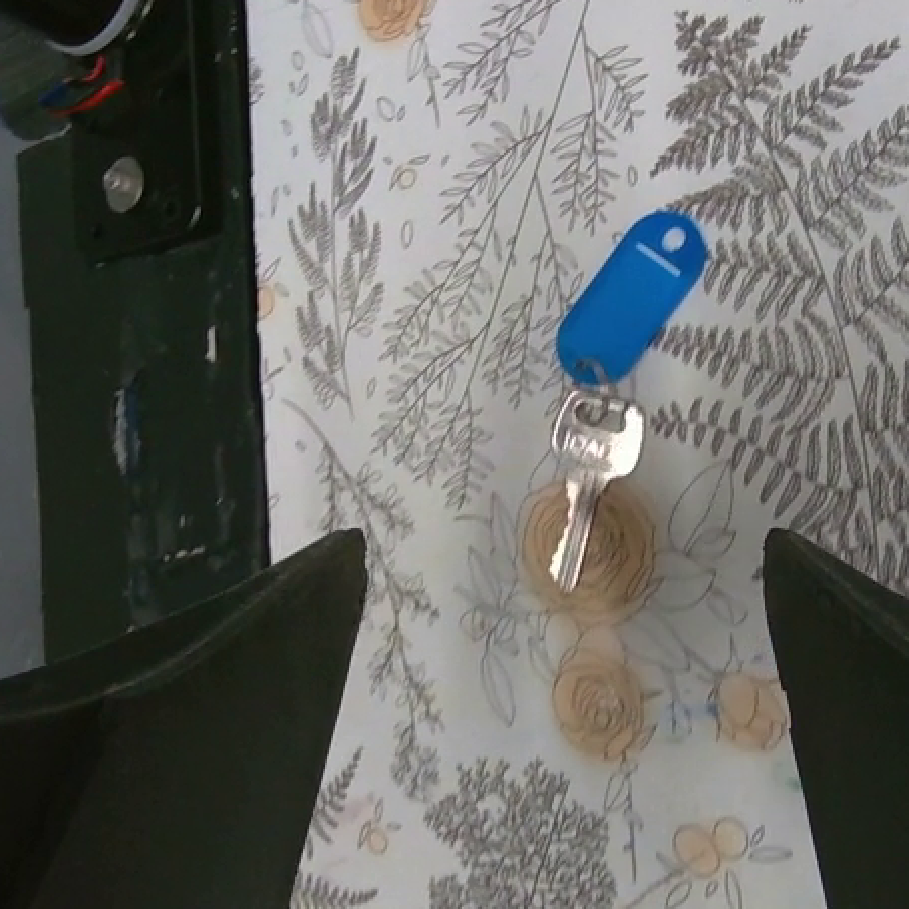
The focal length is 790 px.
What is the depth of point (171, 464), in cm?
28.1
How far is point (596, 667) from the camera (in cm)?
20.7
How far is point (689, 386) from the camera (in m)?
0.196
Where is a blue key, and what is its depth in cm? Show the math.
Pixel: (651, 273)
Endpoints: (573, 378), (689, 220)
Span in the image = sqrt((689 - 573)**2 + (378 - 220)**2) = 196 px
Physical span ~ 4.9 cm
Depth = focal length * physical span / span in the image = 790 * 4.9 / 196 = 19.8 cm
